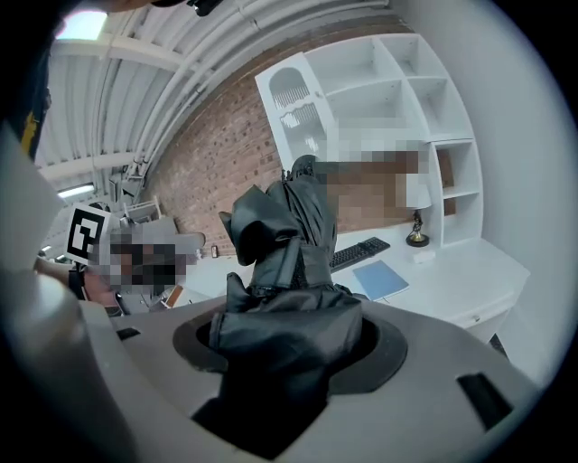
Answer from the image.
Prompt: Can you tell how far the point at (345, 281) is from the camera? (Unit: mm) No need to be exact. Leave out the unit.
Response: 549

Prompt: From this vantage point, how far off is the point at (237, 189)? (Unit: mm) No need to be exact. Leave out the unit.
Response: 1192

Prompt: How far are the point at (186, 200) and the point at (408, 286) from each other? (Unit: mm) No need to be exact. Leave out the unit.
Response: 2265

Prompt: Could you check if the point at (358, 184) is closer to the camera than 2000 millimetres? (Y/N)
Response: Y

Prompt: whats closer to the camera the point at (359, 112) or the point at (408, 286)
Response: point at (408, 286)

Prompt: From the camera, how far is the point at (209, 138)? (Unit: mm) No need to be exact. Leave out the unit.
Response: 1142

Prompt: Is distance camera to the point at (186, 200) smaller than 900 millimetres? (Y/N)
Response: N

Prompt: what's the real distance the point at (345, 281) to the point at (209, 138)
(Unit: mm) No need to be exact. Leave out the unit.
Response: 1669

